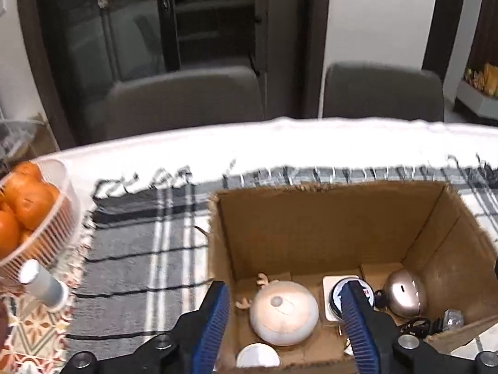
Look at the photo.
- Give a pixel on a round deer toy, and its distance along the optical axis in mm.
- column 284, row 314, 267 mm
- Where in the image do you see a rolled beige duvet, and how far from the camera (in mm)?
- I don't see a rolled beige duvet.
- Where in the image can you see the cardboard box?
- column 335, row 221
